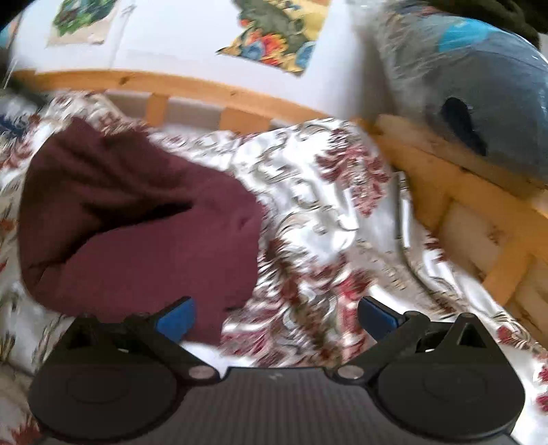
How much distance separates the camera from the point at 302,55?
1.824 ft

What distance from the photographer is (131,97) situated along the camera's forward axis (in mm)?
482

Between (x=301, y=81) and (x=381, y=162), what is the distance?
0.343 meters

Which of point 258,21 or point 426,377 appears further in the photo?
point 258,21

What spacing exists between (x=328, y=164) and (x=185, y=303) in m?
0.351

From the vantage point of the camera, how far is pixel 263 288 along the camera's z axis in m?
0.224

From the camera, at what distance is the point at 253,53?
535 mm

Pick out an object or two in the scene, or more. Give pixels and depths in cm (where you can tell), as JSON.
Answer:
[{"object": "maroon garment", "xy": [136, 233]}, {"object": "bedsheet", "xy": [325, 223], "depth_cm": 30.8}]

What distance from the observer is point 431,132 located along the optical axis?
0.429 meters

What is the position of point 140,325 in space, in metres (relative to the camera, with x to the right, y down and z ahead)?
(-0.049, 0.030, 0.078)

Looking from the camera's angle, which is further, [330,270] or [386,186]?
[386,186]

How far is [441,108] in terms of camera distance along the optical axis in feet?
1.034

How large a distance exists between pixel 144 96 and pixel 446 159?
2.212ft

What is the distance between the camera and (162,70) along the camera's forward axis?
50.7 centimetres

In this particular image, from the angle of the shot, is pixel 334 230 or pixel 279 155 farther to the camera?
pixel 279 155

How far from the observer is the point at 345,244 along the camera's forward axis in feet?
0.899

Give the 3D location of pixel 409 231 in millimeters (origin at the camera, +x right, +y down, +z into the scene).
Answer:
(193, -13, 342)

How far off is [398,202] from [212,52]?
0.571 meters
